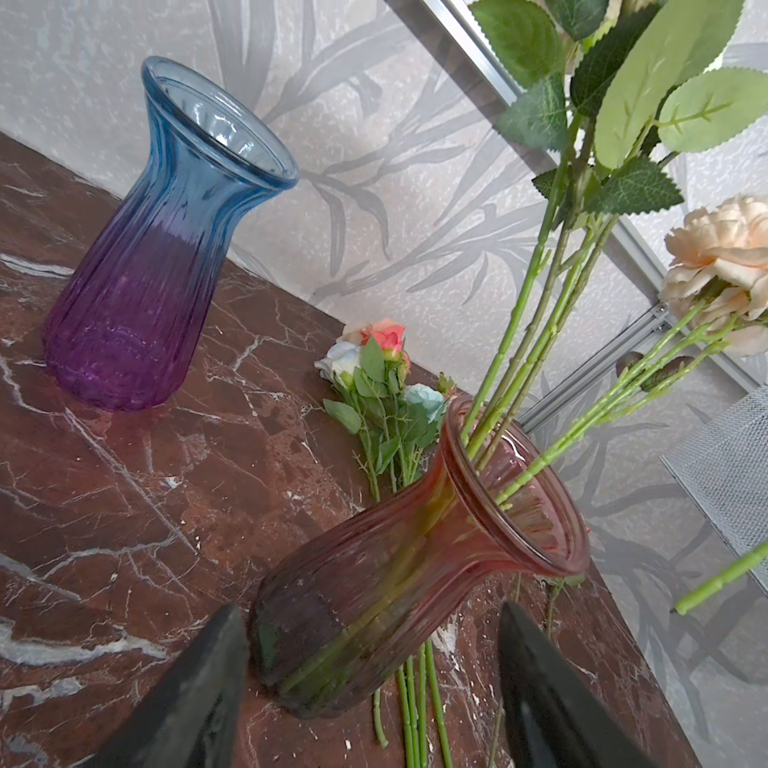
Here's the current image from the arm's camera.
Prompt: If the gripper ignored the item closer to the image's top edge, which of the purple vase @ [122, 329] or the red vase @ [365, 590] would it pick? Format: JSON
Response: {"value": "the red vase"}

Prompt: To push the purple vase @ [122, 329] toward the red vase @ [365, 590], should I put my hand on the left or right side of the purple vase @ [122, 329], as seen from the camera? Format: JSON
Response: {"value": "left"}

